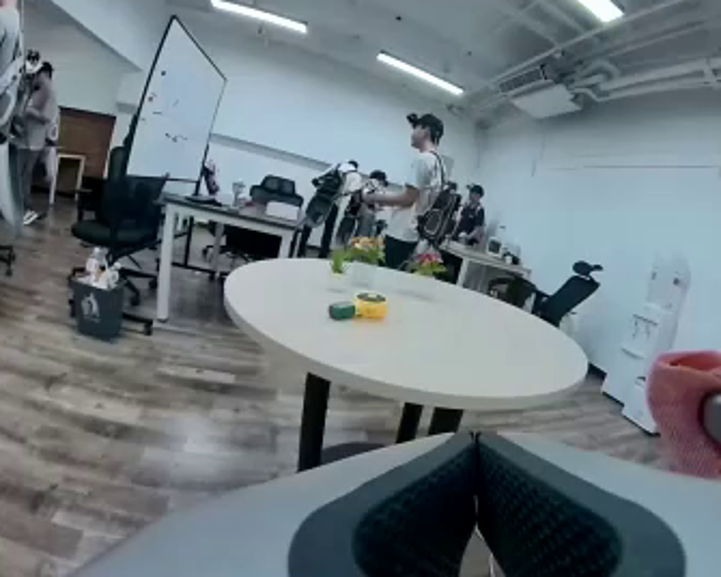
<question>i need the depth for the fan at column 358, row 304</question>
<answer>Around 29.6 inches.</answer>
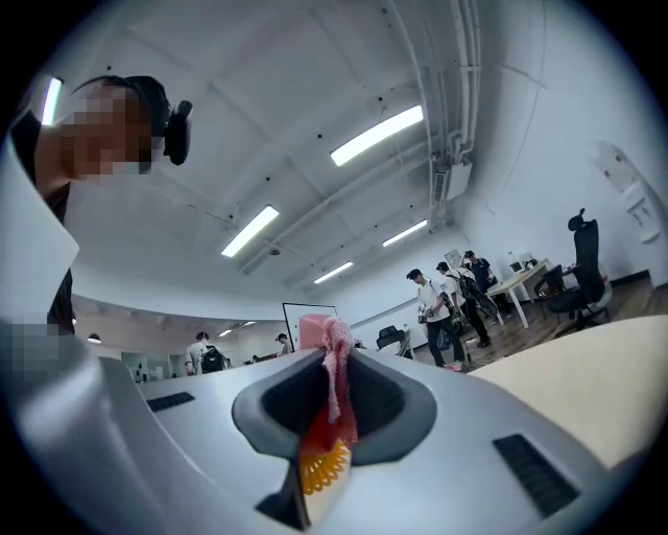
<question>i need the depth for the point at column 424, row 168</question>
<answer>Around 112.7 inches.</answer>
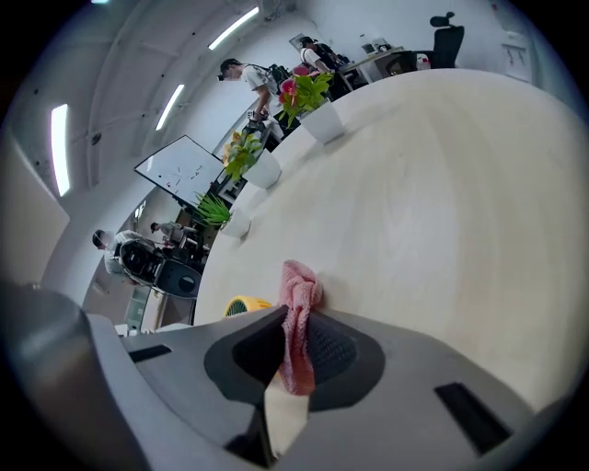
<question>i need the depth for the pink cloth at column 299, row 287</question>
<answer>Around 4.2 inches.</answer>
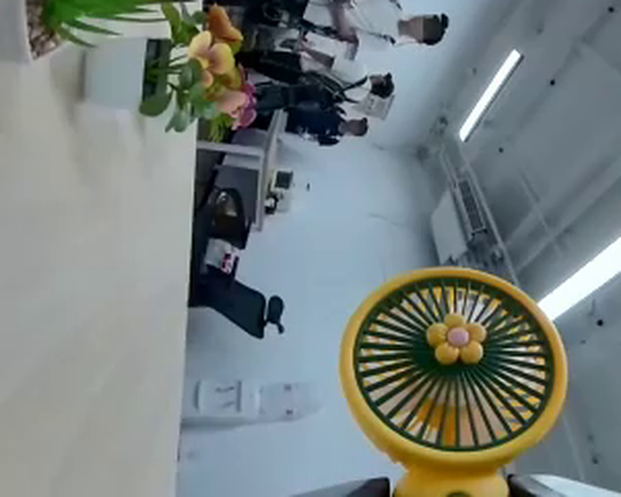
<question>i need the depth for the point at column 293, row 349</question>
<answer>Around 117.5 inches.</answer>
